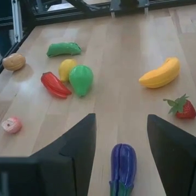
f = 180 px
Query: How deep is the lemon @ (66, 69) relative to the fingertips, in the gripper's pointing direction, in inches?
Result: 10.9 in
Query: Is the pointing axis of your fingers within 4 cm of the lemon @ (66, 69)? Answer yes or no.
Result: No
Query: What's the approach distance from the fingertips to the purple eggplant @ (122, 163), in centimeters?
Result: 8.3 cm
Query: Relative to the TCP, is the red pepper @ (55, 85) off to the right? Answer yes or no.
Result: No
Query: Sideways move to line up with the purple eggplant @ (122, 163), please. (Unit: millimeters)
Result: 11 mm right
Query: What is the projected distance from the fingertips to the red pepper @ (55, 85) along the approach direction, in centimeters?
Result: 25.9 cm
